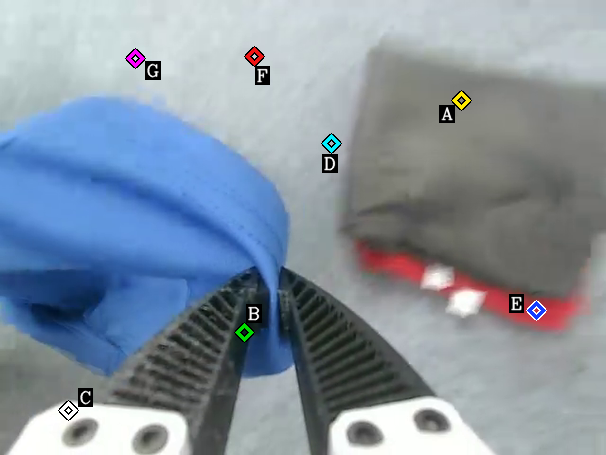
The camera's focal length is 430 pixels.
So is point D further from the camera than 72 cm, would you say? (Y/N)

N

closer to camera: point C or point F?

point C

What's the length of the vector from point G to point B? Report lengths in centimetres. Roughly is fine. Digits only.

28

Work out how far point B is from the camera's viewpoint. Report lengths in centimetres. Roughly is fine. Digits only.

11

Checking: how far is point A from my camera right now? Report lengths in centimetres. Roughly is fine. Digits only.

29

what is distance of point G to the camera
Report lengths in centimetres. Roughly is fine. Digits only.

32

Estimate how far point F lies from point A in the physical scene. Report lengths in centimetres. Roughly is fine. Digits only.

15

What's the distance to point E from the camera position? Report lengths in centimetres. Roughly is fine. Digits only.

29

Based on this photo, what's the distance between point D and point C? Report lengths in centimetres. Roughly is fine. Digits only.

27

